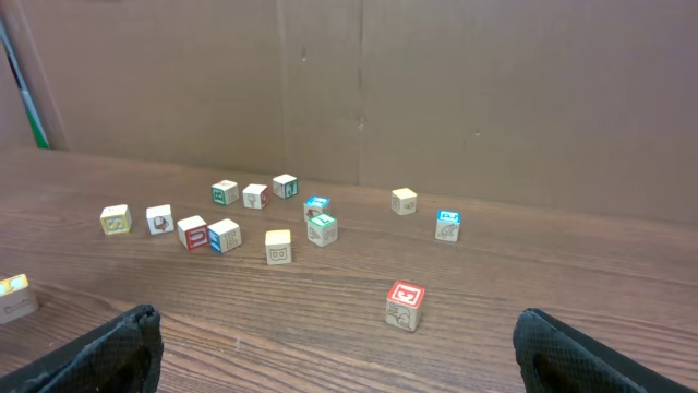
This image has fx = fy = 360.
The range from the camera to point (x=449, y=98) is 553 mm.
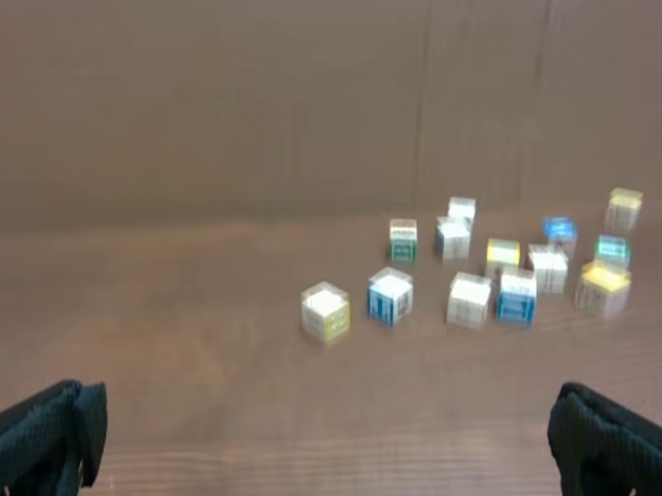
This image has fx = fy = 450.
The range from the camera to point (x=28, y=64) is 543 mm.
